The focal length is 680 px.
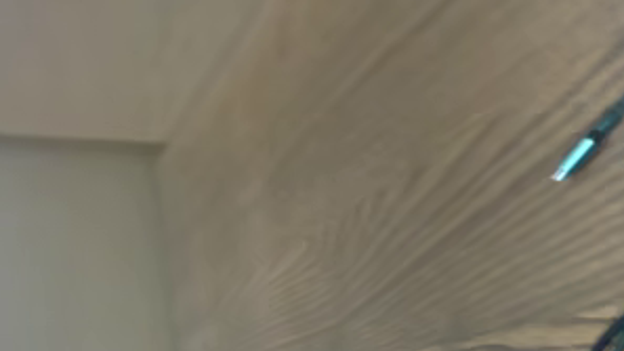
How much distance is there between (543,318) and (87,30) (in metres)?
0.563

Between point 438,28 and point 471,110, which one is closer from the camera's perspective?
point 471,110

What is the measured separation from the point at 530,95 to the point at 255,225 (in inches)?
16.34

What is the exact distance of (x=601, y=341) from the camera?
12.40 inches

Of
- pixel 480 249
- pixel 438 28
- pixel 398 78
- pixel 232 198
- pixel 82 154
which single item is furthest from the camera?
pixel 82 154

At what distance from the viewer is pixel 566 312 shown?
13.26 inches

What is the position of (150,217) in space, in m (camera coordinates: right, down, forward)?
(-0.234, 0.064, 1.043)

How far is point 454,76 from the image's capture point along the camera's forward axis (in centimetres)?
42.0

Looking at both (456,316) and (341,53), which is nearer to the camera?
(456,316)

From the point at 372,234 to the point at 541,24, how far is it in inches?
8.40

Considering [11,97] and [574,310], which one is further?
[11,97]

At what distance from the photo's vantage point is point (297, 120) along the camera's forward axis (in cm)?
62.9

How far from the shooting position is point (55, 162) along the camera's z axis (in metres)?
1.012

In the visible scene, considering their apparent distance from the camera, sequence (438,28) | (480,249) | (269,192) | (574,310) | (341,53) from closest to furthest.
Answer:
(574,310)
(480,249)
(438,28)
(341,53)
(269,192)

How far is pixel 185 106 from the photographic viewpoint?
0.920 meters

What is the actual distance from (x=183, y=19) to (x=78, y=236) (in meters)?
0.408

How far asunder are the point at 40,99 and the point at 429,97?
1.896ft

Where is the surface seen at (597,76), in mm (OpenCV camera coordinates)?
(138, -48, 319)

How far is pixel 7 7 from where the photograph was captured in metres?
0.683

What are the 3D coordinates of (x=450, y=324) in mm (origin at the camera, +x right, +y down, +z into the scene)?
(89, 95, 424)

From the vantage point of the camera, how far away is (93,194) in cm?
102.1

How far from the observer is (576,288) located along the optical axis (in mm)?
330

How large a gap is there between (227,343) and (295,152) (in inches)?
11.54
